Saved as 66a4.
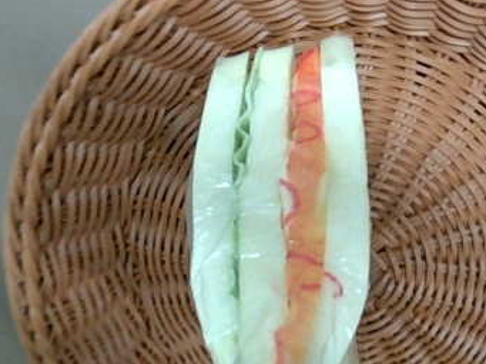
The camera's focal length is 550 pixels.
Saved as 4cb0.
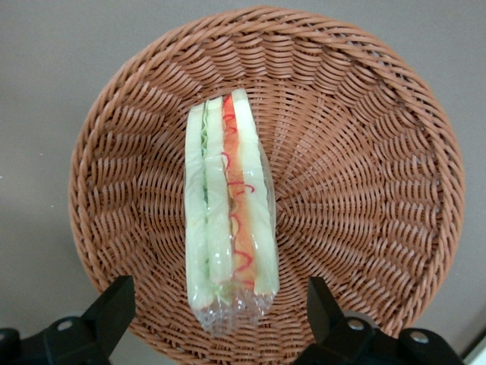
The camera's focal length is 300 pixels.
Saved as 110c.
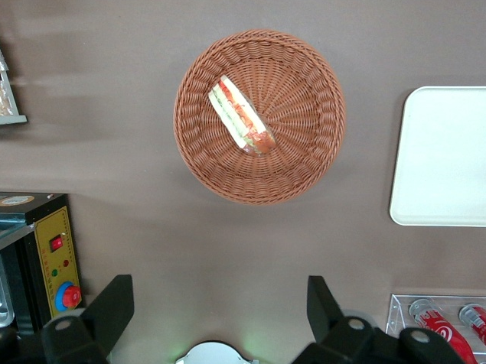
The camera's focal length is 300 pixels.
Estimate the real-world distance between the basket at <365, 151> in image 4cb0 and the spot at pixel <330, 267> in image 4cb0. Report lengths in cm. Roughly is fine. 11 centimetres
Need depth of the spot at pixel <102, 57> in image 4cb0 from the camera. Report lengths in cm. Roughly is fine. 25 centimetres
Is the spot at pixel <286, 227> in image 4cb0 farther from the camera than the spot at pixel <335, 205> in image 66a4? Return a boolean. True
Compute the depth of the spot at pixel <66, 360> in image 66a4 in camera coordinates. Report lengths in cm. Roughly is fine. 26 centimetres
